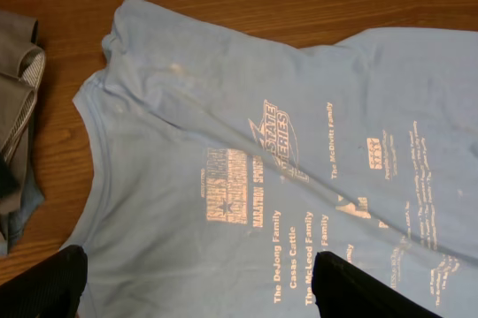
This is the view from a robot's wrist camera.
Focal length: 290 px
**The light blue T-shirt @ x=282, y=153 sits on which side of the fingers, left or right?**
I'd say right.

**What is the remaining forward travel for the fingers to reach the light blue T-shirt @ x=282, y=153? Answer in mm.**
I'd say 257 mm.

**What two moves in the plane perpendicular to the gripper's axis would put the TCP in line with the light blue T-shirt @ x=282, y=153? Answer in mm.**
The gripper should go 102 mm to the right and 79 mm down.

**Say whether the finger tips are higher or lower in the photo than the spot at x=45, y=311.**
The finger tips are higher in the photo.

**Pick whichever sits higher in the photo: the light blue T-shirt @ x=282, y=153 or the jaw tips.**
The light blue T-shirt @ x=282, y=153 is higher in the photo.

